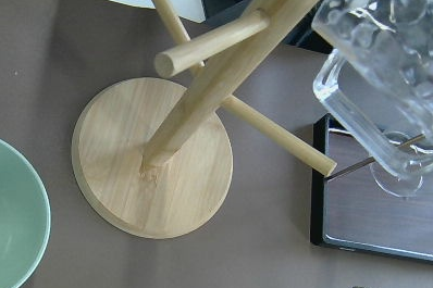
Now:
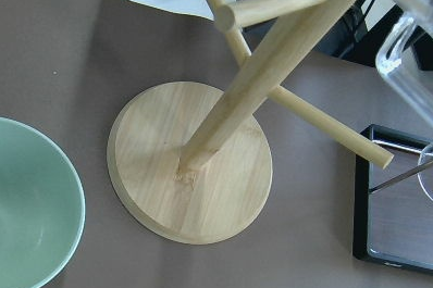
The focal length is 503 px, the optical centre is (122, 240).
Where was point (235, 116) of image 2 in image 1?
[191, 122]
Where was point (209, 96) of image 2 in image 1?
[169, 93]
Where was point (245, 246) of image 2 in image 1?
[207, 238]
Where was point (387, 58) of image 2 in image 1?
[323, 83]
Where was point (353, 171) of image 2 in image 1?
hidden
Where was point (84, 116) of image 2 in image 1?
[47, 117]
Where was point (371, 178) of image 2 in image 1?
hidden
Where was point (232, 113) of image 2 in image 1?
[188, 119]
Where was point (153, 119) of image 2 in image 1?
[116, 117]
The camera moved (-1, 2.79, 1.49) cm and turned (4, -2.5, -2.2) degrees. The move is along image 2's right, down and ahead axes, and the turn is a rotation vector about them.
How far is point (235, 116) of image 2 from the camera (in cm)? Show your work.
In image 1: (191, 122)
Lens distortion: small
Corrected for the turn = (191, 122) rotated by (-4, 2.5, 2.2) degrees = (216, 161)
Parallax in y = 161 − 116 = 45 px
Pixels from centre = 161 − 240 = -79 px
Depth = (focal length × move down − pixels from centre × move ahead) / parallax = (503 × 2.79 − (-79) × 1.49) / 45 = (1403.37 − (-117.71)) / 45 = 1521.08 / 45 = 33.8 cm
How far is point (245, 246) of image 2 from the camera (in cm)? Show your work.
In image 1: (207, 238)
Lens distortion: small
Corrected for the turn = (207, 238) rotated by (-4, 2.5, 2.2) degrees = (229, 277)
Parallax in y = 277 − 246 = 31 px
Pixels from centre = 277 − 240 = 37 px
Depth = (focal length × move down − pixels from centre × move ahead) / parallax = (503 × 2.79 − 37 × 1.49) / 31 = (1403.37 − 55.13) / 31 = 1348.24 / 31 = 43.5 cm
